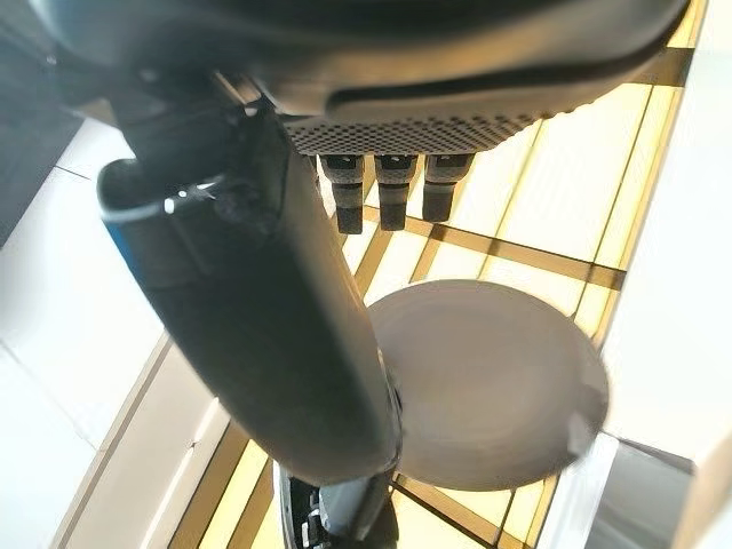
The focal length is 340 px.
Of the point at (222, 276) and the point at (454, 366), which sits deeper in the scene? The point at (454, 366)
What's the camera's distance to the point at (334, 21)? 44 millimetres
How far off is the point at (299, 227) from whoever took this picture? 61 millimetres
